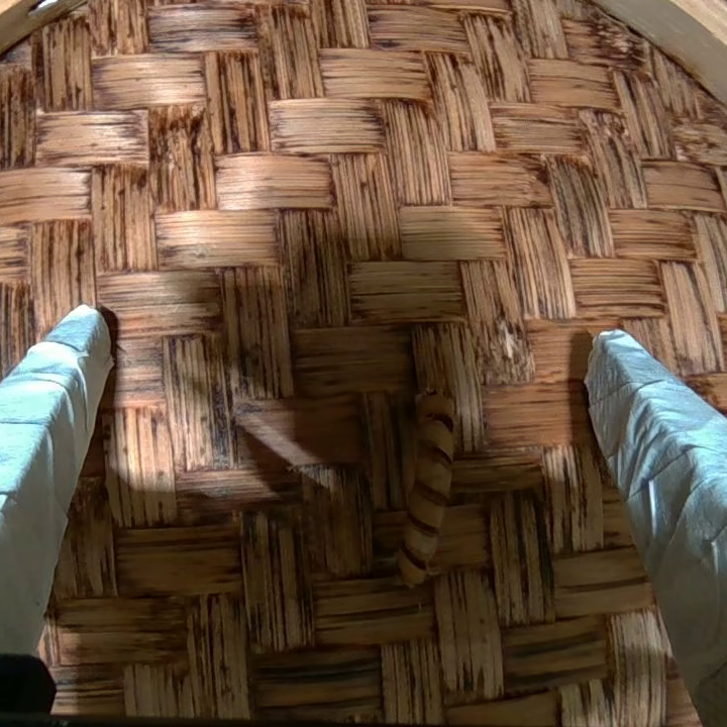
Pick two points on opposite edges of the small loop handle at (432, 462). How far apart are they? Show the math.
Actual size: about 3.9 cm
Edge pixels: (417, 584), (441, 394)
Size in the image = sqrt((441 - 417)^2 + (584 - 394)^2) = 192 px
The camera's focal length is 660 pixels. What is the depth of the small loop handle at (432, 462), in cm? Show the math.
Depth = focal length * actual size / size in the image = 660 * 3.9 / 192 = 13.4 cm
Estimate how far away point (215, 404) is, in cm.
13.2
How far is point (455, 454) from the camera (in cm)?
13.6
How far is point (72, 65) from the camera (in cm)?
14.2
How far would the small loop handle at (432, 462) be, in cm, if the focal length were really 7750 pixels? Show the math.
Depth = focal length * actual size / size in the image = 7750 * 3.9 / 192 = 157.4 cm
